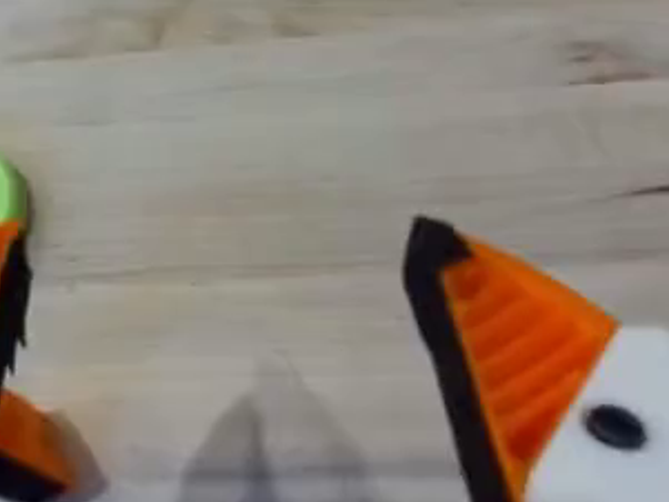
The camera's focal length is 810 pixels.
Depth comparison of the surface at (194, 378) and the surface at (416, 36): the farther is the surface at (416, 36).
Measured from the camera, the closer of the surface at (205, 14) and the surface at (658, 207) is the surface at (658, 207).
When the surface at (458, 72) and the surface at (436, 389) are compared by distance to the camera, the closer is the surface at (436, 389).
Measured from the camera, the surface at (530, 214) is 37.7 centimeters away.
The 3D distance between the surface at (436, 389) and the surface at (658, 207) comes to 12.6 centimeters.
